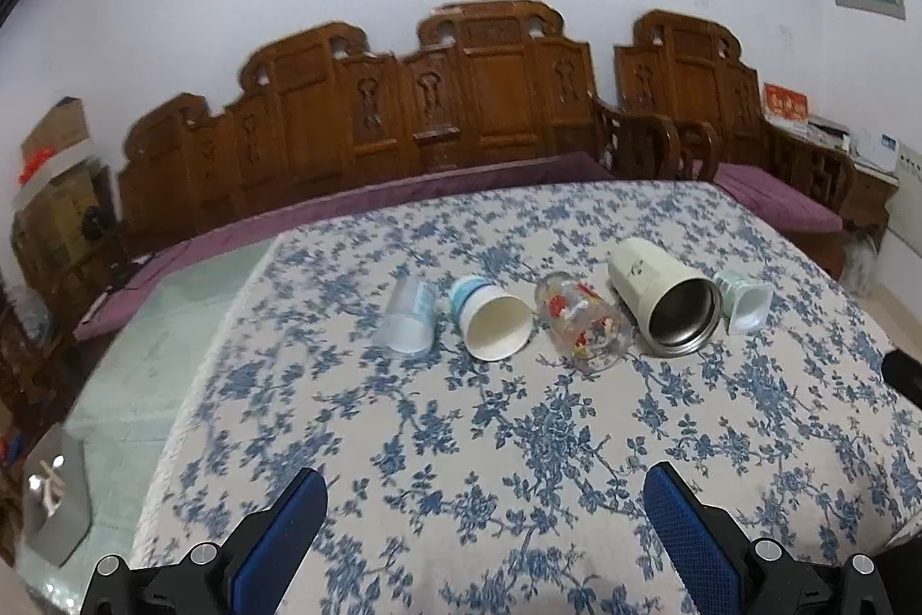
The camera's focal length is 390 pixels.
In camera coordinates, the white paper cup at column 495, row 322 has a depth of 15 inches.
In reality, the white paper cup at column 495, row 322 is 4 inches wide.
